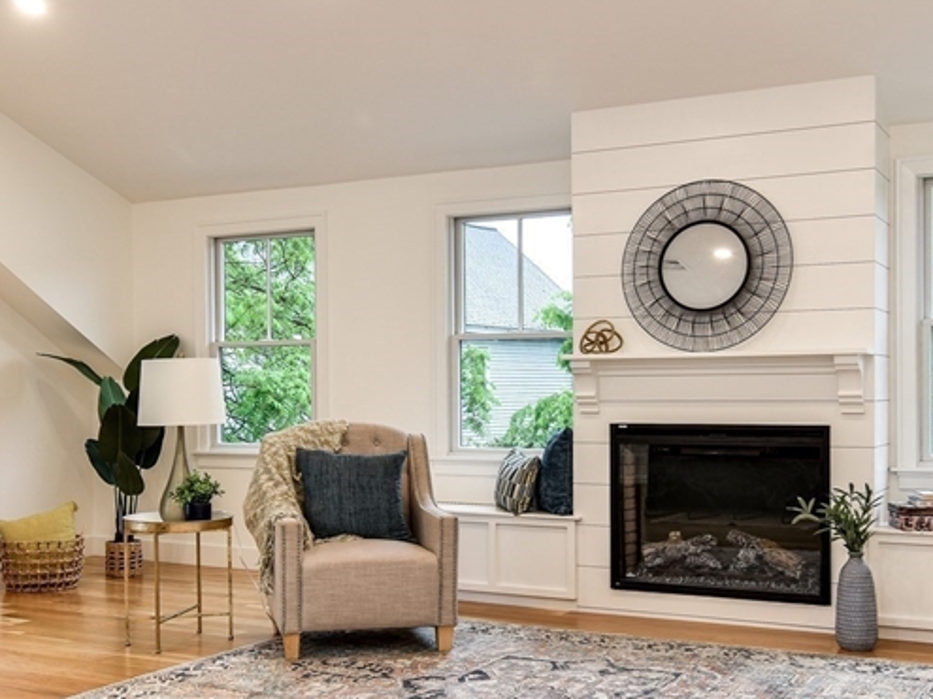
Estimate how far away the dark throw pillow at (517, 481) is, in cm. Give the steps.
Endpoints: (521, 448), (512, 514)
Actual size ≈ 34.0 cm
Size in pixels = √((521 - 512)² + (514 - 448)²) = 67 px
Focal length ≈ 1210 px
Distance = focal length · actual size / size in pixels = 1210 · 34.0 / 67 = 614.0 cm
